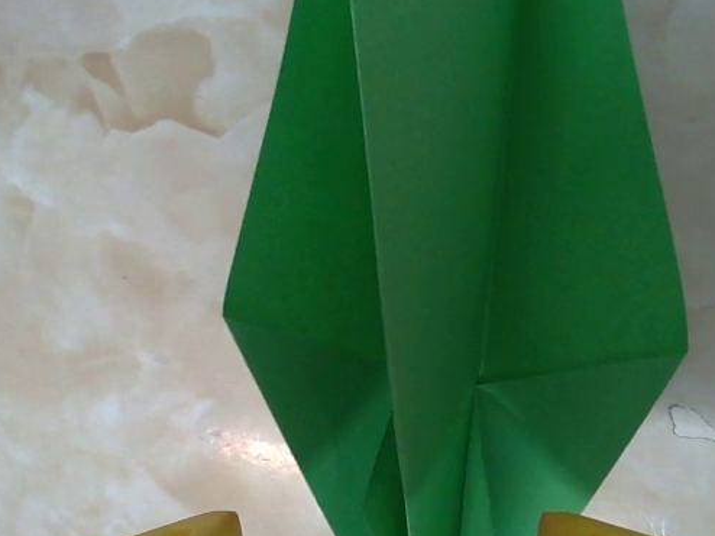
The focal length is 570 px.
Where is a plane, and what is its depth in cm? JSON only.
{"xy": [502, 233], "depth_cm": 12.4}
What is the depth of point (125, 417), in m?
0.170
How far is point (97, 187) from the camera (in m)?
0.159
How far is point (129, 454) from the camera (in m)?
0.172
